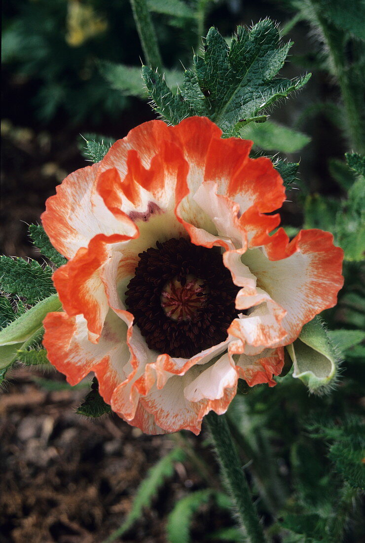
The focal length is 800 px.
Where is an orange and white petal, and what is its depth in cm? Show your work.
Location: (298, 276)
Edge pixels: (297, 336), (299, 232)
Span in the image = √((299 − 297)² + (336 − 232)²) = 104 px
True span ≈ 3.6 cm
Depth = focal length × true span / span in the image = 800 × 3.6 / 104 = 27.7 cm
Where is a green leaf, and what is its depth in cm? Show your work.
Location: (228, 79)
Edge pixels: (153, 107), (287, 55)
Span in the image = √((287 − 153)² + (107 − 55)²) = 144 px
True span ≈ 5.5 cm
Depth = focal length × true span / span in the image = 800 × 5.5 / 144 = 30.6 cm
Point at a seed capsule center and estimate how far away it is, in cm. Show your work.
Location: (183, 297)
Edge pixels: (164, 312), (203, 281)
Span in the image = √((203 − 164)² + (312 − 281)²) = 50 px
True span ≈ 2.0 cm
Depth = focal length × true span / span in the image = 800 × 2.0 / 50 = 32.0 cm
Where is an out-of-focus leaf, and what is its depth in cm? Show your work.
Location: (274, 136)
Edge pixels: (239, 130), (308, 142)
Span in the image = √((308 − 239)² + (142 − 130)²) = 70 px
True span ≈ 3.8 cm
Depth = focal length × true span / span in the image = 800 × 3.8 / 70 = 43.4 cm
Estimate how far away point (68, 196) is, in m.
0.288
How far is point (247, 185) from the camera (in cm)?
27.9
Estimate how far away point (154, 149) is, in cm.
28.6
